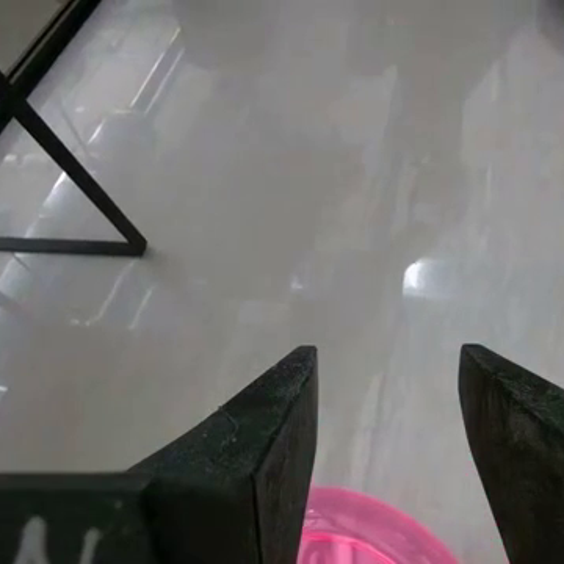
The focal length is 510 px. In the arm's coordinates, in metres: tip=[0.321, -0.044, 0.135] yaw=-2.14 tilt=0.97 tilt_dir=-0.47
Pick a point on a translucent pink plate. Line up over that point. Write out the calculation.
Translucent pink plate: pixel (359, 531)
Where the gripper would land: (414, 511)
Error right in the picture ≈ -0.025 m
Error up in the picture ≈ -0.008 m
Picture right, in the arm's axes = (cos(yaw), sin(yaw)) = (cos(-2.14), sin(-2.14)) = (-0.539, -0.842)
Picture up, in the arm's axes = (-sin(yaw), cos(yaw)) = (0.842, -0.539)
Move = error right · picture right + error up · picture up = -0.025 · (-0.539, -0.842) + (-0.008) · (0.842, -0.539) = (0.007, 0.025) m
New position = tip + move = (0.321, -0.044) + (0.007, 0.025) = (0.328, -0.019) m
Length of the move = √(0.007² + 0.025²) = 0.026 m
Lined up already (within 0.02 m)? 0.026 ≥ 0.02, so no
